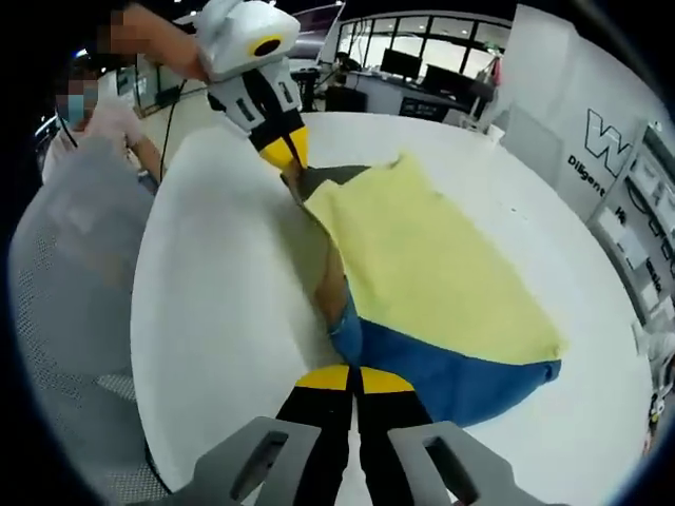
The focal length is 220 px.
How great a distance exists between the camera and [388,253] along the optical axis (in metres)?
0.202

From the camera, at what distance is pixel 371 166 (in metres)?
0.325

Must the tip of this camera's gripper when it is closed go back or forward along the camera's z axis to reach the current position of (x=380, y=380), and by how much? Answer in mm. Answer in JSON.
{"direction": "back", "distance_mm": 37}

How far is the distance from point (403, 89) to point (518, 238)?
1979 millimetres

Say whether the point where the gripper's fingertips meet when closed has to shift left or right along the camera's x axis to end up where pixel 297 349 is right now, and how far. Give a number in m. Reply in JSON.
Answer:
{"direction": "left", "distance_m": 0.049}

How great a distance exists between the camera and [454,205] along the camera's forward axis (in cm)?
28.9

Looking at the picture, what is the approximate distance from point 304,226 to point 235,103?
0.471 feet

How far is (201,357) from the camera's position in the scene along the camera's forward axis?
0.130 metres

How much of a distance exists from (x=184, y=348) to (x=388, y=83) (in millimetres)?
2387

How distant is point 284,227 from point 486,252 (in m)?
0.236

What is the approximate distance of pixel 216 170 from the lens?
0.276m

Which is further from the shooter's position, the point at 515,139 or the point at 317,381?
the point at 515,139

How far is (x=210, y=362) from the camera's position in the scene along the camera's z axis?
0.425 ft

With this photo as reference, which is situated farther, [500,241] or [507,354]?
[500,241]

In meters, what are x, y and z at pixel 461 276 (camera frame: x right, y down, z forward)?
(0.109, 0.013, 0.199)

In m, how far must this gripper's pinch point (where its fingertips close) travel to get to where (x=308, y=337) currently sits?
0.051

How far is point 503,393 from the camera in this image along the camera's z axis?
123 mm

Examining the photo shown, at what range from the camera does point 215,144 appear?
33.4cm

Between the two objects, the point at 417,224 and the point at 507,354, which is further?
the point at 417,224

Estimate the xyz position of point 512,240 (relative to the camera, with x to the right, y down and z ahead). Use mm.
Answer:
(247, -35, 274)

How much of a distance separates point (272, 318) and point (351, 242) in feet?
0.315

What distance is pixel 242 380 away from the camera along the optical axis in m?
0.128

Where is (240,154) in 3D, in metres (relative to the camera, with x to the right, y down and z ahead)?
(-0.182, -0.184, 0.310)

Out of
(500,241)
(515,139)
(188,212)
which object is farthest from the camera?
(515,139)

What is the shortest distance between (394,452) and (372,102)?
2579 mm

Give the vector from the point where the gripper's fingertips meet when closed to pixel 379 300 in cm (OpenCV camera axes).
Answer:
(1.2, -2.6, 4.5)

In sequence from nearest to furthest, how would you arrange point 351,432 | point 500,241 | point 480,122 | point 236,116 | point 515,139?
1. point 351,432
2. point 236,116
3. point 500,241
4. point 515,139
5. point 480,122
